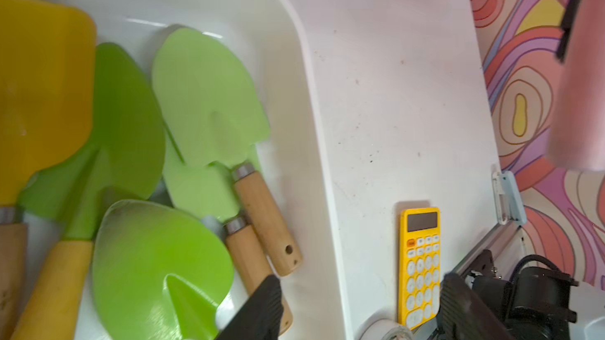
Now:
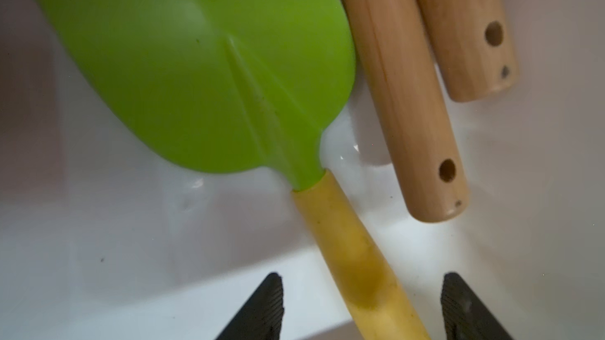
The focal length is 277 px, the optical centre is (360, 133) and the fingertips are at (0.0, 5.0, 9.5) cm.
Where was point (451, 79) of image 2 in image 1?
[276, 268]
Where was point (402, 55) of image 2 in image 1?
[255, 266]
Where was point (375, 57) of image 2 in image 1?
[243, 268]
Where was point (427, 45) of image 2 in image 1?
[266, 257]
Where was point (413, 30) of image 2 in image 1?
[258, 254]
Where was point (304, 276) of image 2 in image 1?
out of view
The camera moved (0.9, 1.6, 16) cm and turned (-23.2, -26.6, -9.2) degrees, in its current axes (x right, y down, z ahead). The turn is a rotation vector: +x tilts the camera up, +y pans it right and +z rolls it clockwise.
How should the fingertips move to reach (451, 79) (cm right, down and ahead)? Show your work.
Same point in image 1: (276, 268)
Lens distortion: small, but non-square pixels can throw off triangulation
Depth: about 8.6 cm
Right of the camera = (x - centre x) * depth / focal length = (451 - 360) * 8.6 / 277 = 2.8 cm
Down from the camera = (y - centre y) * depth / focal length = (79 - 133) * 8.6 / 277 = -1.7 cm
From the fingertips = (right, down, depth) - fingertips = (2.8, -1.7, 8.6) - (0.0, 5.0, 9.5) = (2.8, -6.7, -0.9) cm
Between the fingers? no
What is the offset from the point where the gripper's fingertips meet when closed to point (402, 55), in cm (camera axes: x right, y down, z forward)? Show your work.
Same point in image 1: (255, 266)
Lens distortion: small, but non-square pixels can throw off triangulation
Depth: about 8.1 cm
Right of the camera = (x - centre x) * depth / focal length = (402 - 360) * 8.1 / 277 = 1.2 cm
Down from the camera = (y - centre y) * depth / focal length = (55 - 133) * 8.1 / 277 = -2.3 cm
From the fingertips = (right, down, depth) - fingertips = (1.2, -2.3, 8.1) - (0.0, 5.0, 9.5) = (1.2, -7.3, -1.4) cm
Between the fingers? no
